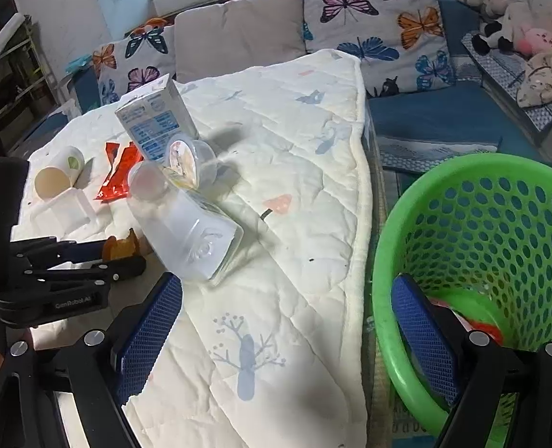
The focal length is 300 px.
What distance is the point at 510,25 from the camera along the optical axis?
605mm

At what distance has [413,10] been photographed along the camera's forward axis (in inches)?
30.94

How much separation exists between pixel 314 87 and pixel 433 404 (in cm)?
41.6

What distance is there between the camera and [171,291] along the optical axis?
0.348 ft

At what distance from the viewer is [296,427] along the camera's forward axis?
13.8 cm

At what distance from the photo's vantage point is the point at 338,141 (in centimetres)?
29.4

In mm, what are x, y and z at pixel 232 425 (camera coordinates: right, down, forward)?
(-27, 121, 146)

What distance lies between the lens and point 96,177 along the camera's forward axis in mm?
381

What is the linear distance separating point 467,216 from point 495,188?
0.146 ft

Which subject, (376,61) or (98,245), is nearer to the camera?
(98,245)

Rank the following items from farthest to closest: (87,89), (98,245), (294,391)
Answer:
(87,89) → (98,245) → (294,391)

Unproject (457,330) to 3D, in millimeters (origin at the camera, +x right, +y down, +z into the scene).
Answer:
(54, 34, 73)

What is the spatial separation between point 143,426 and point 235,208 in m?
0.20

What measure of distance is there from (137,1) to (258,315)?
2130 mm

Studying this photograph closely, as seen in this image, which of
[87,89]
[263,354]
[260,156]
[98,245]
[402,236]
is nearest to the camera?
[263,354]

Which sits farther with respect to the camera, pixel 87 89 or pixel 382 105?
pixel 87 89

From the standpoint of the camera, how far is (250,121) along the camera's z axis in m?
0.37

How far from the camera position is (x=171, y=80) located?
0.27 metres

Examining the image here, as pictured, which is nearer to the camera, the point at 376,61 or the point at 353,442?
the point at 353,442

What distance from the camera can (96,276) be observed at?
0.607ft

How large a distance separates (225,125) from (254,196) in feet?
0.53

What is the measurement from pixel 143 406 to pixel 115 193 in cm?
25.0

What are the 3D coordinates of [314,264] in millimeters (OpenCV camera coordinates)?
(27, 29, 208)
